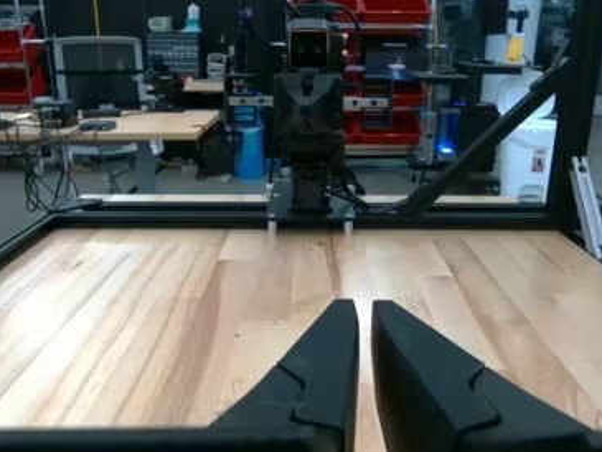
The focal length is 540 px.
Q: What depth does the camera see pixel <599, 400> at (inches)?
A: 15.4 in
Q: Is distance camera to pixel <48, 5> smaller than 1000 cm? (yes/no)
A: yes
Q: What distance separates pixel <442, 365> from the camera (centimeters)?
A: 7.4 cm
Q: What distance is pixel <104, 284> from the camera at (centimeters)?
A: 58.8 cm
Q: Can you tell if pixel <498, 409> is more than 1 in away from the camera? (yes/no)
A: yes
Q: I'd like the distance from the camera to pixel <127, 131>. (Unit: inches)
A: 83.0 in
